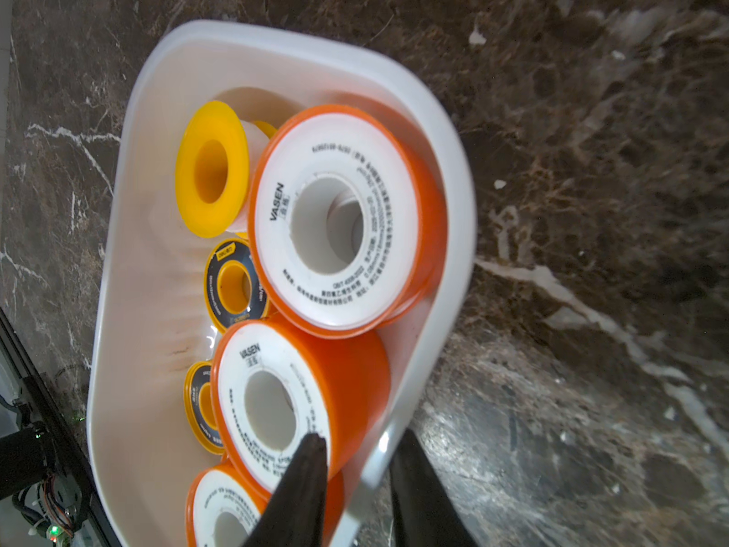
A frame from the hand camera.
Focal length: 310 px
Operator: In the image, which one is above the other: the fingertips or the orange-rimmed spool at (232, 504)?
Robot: The fingertips.
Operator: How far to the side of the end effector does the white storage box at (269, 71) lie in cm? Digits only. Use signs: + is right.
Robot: -3.5
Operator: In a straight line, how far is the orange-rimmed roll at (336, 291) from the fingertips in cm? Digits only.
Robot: 4.6
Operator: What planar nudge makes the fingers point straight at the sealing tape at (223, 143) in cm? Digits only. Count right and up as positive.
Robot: [-6.0, 7.5]
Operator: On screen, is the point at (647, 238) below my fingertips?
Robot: No.
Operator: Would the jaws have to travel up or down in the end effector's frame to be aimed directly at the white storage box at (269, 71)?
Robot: up
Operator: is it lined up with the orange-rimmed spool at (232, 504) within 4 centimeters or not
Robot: No.
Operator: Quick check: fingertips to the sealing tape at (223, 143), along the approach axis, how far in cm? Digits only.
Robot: 8.1
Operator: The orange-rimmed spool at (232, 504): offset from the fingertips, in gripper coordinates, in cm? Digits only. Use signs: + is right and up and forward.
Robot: [-5.9, -6.6, 1.9]
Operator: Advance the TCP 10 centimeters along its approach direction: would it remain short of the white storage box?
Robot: No.
